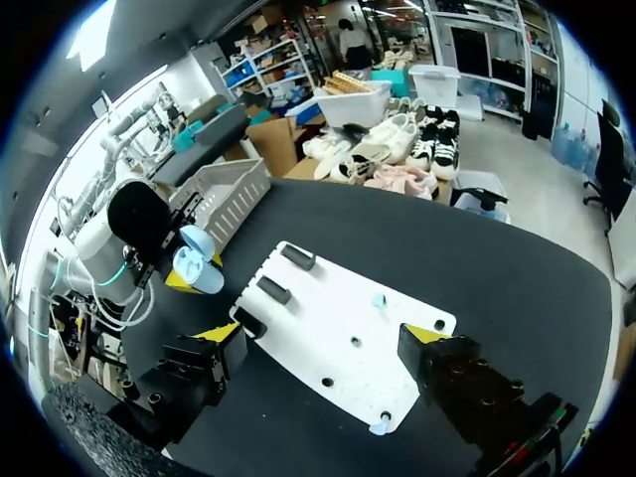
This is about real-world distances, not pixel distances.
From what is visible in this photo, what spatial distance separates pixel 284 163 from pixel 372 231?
56.06 inches

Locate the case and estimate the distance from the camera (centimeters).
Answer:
(196, 270), 14.1 centimeters

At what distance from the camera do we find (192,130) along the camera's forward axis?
1.538 metres

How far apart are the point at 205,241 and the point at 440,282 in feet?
0.880

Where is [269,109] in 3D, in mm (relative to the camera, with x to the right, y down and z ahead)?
(-938, -2494, 3053)

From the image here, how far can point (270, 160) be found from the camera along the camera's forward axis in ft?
5.127

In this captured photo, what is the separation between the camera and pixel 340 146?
0.862 meters

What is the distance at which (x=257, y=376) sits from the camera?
0.248 m

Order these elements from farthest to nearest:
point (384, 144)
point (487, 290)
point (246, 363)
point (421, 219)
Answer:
point (384, 144), point (421, 219), point (246, 363), point (487, 290)

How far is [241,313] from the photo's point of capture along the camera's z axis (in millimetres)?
280

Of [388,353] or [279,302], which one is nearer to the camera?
[388,353]

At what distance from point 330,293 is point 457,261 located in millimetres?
185

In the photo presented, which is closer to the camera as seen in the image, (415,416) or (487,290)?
(415,416)

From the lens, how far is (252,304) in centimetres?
30.9

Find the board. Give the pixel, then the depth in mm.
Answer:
(328,328), 253 mm

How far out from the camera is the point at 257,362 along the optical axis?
260 mm

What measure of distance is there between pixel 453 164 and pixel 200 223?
0.868 meters

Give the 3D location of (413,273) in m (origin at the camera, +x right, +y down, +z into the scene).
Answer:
(0.123, 0.033, 0.263)

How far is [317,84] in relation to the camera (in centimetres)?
265.8
